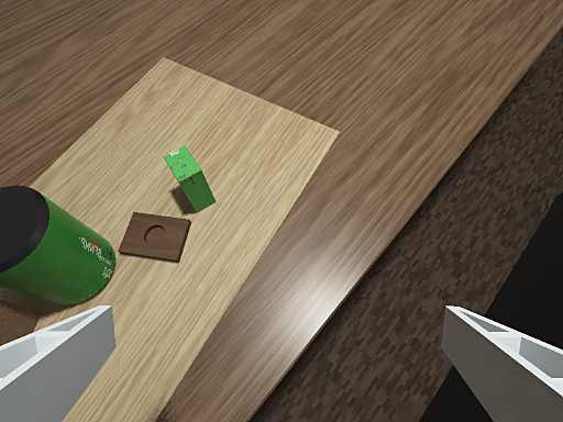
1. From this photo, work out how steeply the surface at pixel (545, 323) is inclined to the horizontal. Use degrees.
90
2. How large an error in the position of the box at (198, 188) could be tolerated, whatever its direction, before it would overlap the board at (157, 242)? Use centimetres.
1.2
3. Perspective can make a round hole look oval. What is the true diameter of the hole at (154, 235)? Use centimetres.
2.3
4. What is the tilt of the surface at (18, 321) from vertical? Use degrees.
0
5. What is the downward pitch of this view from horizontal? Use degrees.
64
